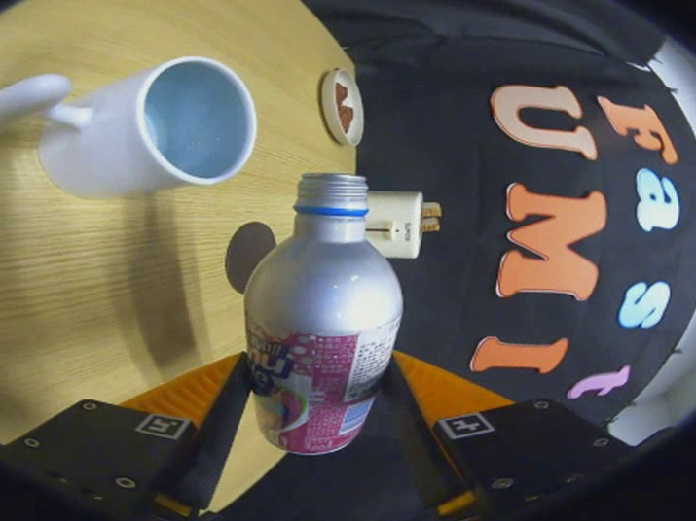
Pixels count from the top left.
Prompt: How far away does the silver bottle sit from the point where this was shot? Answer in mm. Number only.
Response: 105

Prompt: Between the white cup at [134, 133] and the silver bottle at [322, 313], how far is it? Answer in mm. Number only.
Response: 106

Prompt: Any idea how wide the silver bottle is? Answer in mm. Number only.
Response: 62

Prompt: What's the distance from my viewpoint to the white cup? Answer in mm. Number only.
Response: 102

